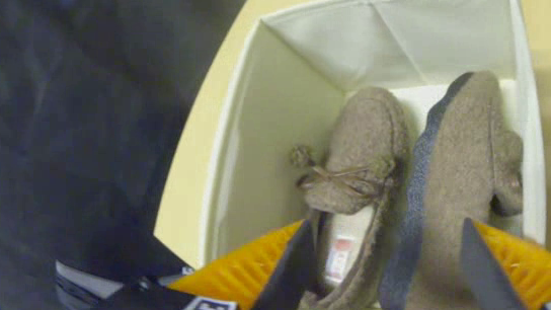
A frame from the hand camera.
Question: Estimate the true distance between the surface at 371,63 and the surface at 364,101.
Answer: 42 millimetres

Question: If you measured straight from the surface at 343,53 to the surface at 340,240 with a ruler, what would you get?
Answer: 192 millimetres

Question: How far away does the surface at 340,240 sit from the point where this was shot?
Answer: 286 millimetres

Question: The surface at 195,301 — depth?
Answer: 90 millimetres

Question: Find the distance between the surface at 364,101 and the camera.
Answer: 292 millimetres

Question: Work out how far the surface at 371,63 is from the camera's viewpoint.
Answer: 283 millimetres

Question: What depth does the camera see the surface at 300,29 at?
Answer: 258 millimetres

